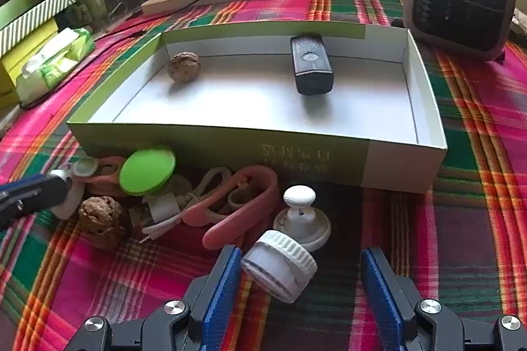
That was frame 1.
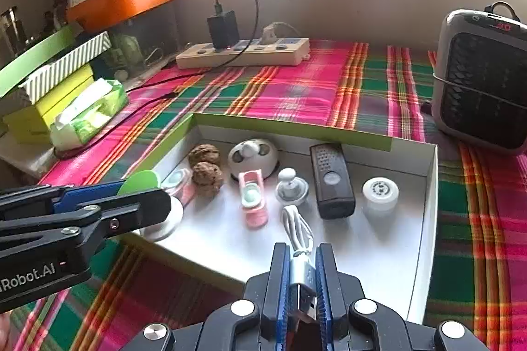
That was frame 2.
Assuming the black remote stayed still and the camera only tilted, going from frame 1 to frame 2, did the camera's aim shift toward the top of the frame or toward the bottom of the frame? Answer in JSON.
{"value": "toward the top of the frame"}
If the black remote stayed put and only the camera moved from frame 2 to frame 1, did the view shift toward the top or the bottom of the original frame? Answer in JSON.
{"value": "the bottom"}
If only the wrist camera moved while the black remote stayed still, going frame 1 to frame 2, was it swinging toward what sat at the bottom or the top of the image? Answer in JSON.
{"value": "the top"}
